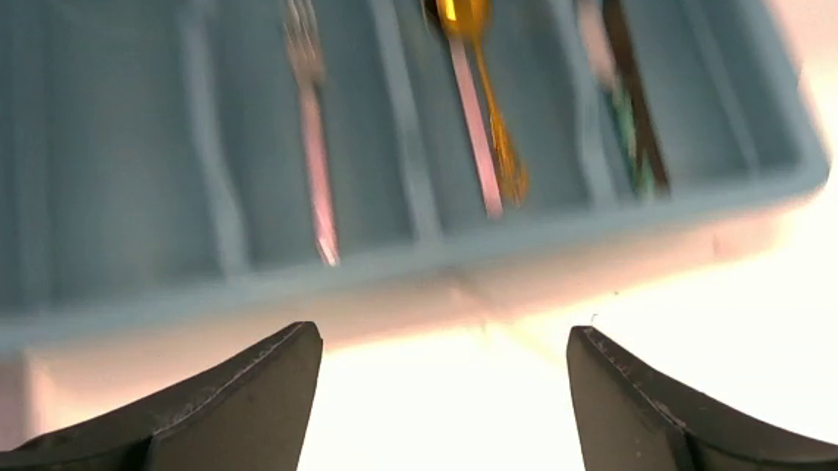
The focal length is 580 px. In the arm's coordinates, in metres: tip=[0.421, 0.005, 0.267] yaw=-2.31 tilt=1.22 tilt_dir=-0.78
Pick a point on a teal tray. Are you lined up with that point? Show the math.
Teal tray: pixel (154, 197)
Where the gripper would land if lowered vertically: (422, 418)
Offset right in the picture ≈ -0.191 m
Offset up in the picture ≈ 0.146 m
Picture right, in the arm's axes = (cos(yaw), sin(yaw)) = (cos(-2.31), sin(-2.31)) = (-0.674, -0.739)
Picture up, in the arm's axes = (-sin(yaw), cos(yaw)) = (0.739, -0.674)
Move = offset right × picture right + offset up × picture up = -0.191 × (-0.674, -0.739) + 0.146 × (0.739, -0.674) = (0.237, 0.043) m
Goal = tip + move = (0.421, 0.005) + (0.237, 0.043) = (0.658, 0.048) m
Distance to move = √(0.237² + 0.043²) = 0.241 m
Lined up (within 0.02 m)? 0.241 ≥ 0.02, so no
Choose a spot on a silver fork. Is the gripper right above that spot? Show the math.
Silver fork: pixel (301, 35)
Where the gripper would land if lowered vertically: (422, 418)
Offset right in the picture ≈ -0.102 m
Offset up in the picture ≈ 0.284 m
Picture right, in the arm's axes = (cos(yaw), sin(yaw)) = (cos(-2.31), sin(-2.31)) = (-0.674, -0.739)
Picture up, in the arm's axes = (-sin(yaw), cos(yaw)) = (0.739, -0.674)
Move = offset right × picture right + offset up × picture up = -0.102 × (-0.674, -0.739) + 0.284 × (0.739, -0.674) = (0.279, -0.116) m
Goal = tip + move = (0.421, 0.005) + (0.279, -0.116) = (0.700, -0.111) m
Distance to move = √(0.279² + (-0.116)²) = 0.302 m
Lined up (within 0.02 m)? 0.302 ≥ 0.02, so no
